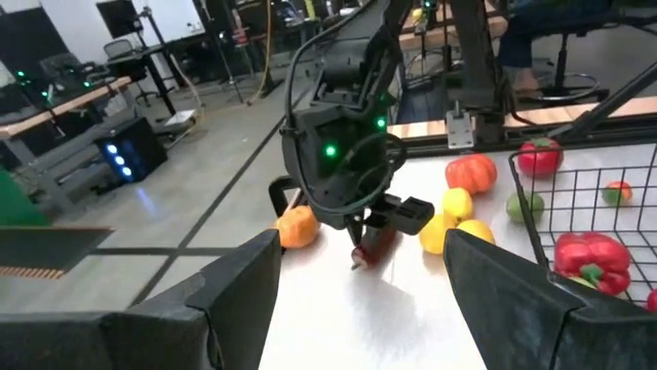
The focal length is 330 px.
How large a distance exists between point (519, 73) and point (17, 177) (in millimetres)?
4205

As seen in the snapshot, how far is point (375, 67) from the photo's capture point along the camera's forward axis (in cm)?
34.6

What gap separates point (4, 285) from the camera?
7.512ft

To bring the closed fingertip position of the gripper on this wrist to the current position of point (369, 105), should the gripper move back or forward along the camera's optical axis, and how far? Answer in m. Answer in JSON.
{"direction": "forward", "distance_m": 0.233}

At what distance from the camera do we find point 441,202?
54.6 cm

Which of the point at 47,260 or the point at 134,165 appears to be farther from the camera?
the point at 134,165

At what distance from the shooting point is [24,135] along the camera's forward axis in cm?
272.2

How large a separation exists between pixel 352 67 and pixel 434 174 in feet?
1.288

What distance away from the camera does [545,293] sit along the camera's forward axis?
6.4 centimetres

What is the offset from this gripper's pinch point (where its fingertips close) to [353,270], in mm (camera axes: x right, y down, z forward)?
(24, 109, 408)

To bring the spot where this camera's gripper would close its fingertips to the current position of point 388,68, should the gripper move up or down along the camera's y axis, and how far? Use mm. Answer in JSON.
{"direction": "up", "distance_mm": 144}

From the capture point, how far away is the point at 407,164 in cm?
73.2

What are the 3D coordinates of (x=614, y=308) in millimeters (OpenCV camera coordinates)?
(50, 21, 58)

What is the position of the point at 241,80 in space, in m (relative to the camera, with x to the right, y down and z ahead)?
(-1.400, -1.671, 5.146)

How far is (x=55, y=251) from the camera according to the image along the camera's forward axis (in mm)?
2510

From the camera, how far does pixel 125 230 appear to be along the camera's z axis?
253.7 cm

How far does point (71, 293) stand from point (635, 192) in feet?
8.804

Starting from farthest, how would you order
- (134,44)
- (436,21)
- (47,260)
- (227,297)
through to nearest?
(134,44)
(47,260)
(436,21)
(227,297)

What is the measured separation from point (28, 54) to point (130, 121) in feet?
5.489

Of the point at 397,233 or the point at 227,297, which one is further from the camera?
the point at 397,233

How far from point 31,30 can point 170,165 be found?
2.378 m

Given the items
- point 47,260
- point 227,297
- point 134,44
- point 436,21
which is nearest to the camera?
point 227,297

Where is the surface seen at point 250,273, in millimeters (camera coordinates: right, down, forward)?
(-19, 20, 77)

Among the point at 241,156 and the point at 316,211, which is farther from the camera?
the point at 241,156

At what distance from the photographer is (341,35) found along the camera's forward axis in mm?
370

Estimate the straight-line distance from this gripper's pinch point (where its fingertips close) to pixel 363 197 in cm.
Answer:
26.6

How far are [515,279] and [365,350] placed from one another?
380mm
